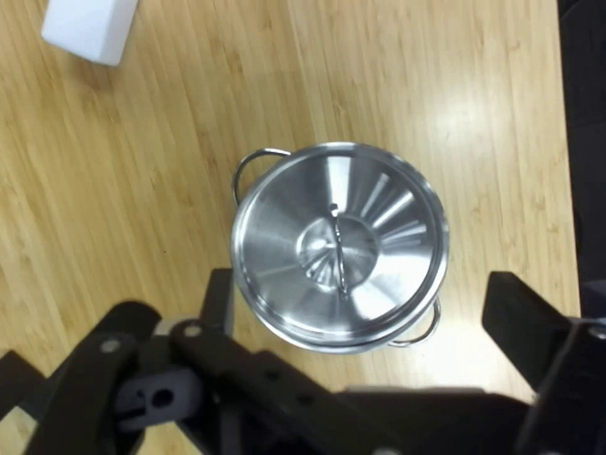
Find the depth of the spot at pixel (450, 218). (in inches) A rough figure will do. 13
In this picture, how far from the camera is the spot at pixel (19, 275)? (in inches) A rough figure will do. 14
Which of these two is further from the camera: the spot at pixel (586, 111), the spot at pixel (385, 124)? spot at pixel (586, 111)
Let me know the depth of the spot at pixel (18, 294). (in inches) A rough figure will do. 14
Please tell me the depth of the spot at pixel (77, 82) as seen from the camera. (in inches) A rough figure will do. 12
